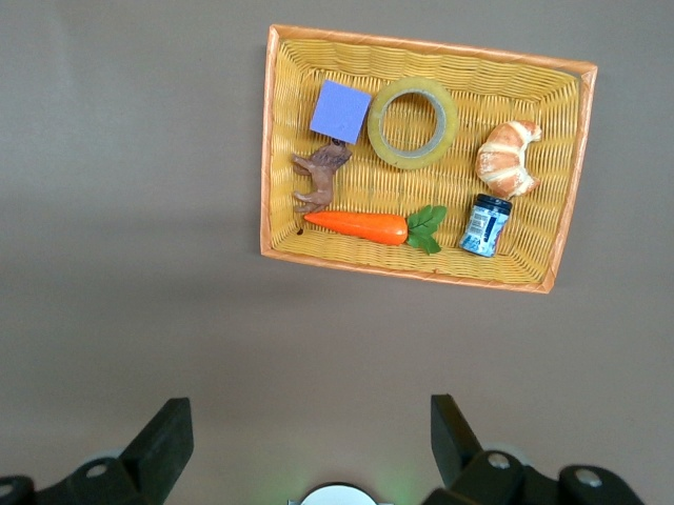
Estimate the distance from the camera to the yellow basket near (268, 146). 50.2 cm.
I want to know how far the spot at (246, 182) is from the camera. 58.1 cm.
Work out how far the spot at (280, 166) is from the camera's viewpoint. 53.1 cm.
need distance the yellow basket near (268, 146) to the spot at (246, 182) 9.5 cm.
What distance separates the spot at (161, 271) from the camera? 61.4 cm.
What is the distance between the spot at (161, 271) and the spot at (592, 309), measured point to point? 64.7 cm.
